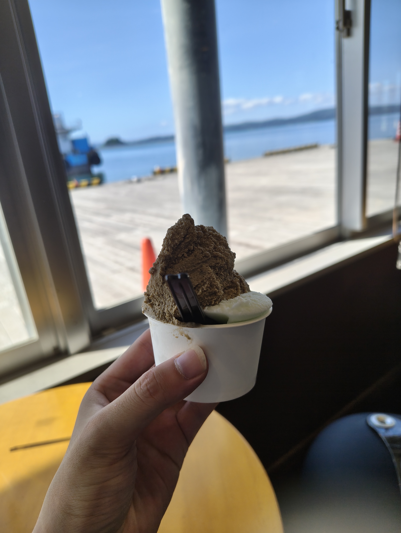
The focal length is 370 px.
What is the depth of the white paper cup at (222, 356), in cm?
24.7
